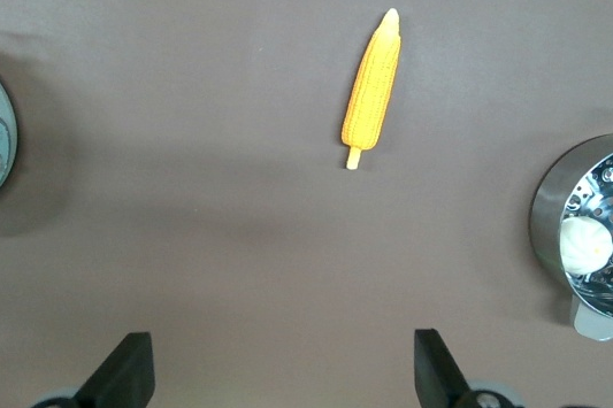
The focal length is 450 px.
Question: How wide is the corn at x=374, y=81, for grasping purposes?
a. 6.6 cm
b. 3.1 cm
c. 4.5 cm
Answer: c

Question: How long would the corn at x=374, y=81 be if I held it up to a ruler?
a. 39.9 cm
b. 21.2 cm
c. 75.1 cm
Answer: b

